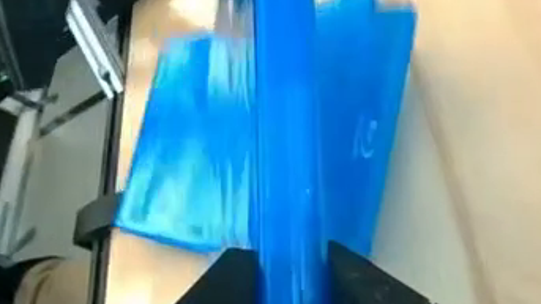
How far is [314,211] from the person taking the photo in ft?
0.318

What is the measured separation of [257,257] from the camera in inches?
3.76

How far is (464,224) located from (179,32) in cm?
28.6

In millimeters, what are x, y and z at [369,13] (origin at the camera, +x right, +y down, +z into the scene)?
(52, -73, 279)

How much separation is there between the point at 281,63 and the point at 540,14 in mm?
193

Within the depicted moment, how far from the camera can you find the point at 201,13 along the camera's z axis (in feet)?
1.364

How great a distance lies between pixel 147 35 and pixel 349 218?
29.9 cm

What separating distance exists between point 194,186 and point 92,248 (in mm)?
118

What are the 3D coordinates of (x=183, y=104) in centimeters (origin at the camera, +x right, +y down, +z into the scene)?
(-5.8, -3.1, 33.6)

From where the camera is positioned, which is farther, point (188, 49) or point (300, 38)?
point (188, 49)

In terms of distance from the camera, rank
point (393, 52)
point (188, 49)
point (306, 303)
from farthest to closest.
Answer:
point (188, 49) > point (393, 52) > point (306, 303)

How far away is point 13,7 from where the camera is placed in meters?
0.234

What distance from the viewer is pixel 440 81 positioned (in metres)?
0.262

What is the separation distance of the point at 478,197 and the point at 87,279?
0.262m

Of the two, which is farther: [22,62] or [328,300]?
[22,62]

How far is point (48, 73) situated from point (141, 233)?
0.358 feet

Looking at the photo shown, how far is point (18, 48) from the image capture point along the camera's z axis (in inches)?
9.53

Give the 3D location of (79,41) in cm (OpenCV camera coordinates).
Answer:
(-16.6, -9.6, 43.7)

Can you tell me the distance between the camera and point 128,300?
0.316 metres

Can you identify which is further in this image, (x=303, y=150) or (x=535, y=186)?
(x=535, y=186)

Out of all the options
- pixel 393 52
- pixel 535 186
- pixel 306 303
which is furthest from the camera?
pixel 393 52

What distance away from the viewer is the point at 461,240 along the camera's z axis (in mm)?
220

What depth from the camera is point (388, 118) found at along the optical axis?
0.245 m
